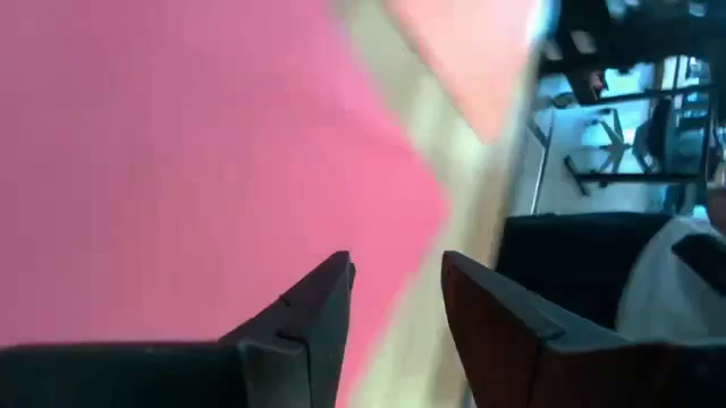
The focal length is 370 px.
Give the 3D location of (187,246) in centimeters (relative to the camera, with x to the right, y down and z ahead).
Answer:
(-7.2, 1.6, 14.7)

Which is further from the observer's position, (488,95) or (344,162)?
(488,95)

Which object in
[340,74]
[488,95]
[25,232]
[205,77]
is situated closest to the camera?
[25,232]

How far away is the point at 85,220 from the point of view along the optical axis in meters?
0.123

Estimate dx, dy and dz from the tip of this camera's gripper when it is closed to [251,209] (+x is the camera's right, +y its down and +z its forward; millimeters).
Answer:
(-62, -18, 56)

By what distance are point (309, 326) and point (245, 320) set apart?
0.119 metres

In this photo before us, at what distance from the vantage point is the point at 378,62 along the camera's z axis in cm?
21.5

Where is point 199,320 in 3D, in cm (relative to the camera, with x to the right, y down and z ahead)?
(-7.0, 4.7, 15.3)

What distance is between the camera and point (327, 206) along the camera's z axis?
196mm

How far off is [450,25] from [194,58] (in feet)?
0.630

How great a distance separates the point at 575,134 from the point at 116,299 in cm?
283.7

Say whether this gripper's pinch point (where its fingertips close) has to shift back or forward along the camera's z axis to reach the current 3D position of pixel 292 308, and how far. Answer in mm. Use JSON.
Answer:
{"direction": "back", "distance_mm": 40}

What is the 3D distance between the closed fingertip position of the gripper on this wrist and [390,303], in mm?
138

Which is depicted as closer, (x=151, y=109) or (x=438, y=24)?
(x=151, y=109)

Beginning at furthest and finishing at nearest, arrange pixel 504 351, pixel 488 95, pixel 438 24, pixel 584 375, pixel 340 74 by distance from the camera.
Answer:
pixel 488 95 > pixel 438 24 > pixel 340 74 > pixel 504 351 > pixel 584 375

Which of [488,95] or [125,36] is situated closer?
[125,36]

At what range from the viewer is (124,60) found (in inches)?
5.00

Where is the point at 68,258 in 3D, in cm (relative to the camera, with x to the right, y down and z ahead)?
(-9.8, 1.7, 12.0)

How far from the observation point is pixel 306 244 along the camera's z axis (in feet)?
0.622

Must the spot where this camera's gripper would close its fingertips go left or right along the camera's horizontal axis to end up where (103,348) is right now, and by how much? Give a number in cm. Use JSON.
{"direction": "left", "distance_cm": 3.5}

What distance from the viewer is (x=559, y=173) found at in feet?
7.586

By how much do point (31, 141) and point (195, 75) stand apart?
5.8 centimetres

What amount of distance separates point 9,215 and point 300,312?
0.105 m

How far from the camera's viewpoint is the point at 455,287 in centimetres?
9.3

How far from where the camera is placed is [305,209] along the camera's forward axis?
18.7 cm

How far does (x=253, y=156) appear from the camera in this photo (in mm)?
164

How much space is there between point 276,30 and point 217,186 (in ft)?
0.251
